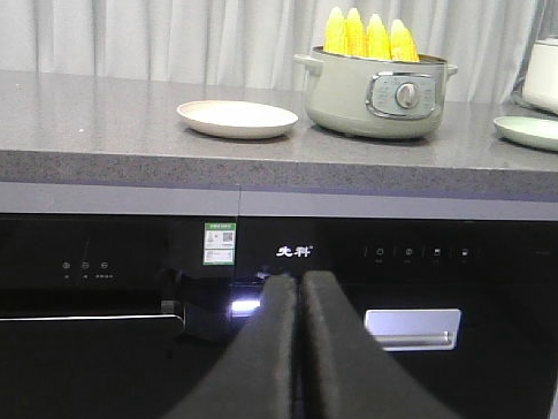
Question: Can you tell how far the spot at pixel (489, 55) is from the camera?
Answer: That's 1428 millimetres.

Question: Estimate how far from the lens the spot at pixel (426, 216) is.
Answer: Around 868 millimetres.

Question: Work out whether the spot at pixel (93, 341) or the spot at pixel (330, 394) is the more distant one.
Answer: I'd go with the spot at pixel (93, 341).

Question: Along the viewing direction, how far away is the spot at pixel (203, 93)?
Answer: I'd say 1229 millimetres.

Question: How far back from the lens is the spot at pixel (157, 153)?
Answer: Around 772 millimetres.

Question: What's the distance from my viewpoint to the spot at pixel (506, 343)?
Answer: Looks like 982 millimetres.

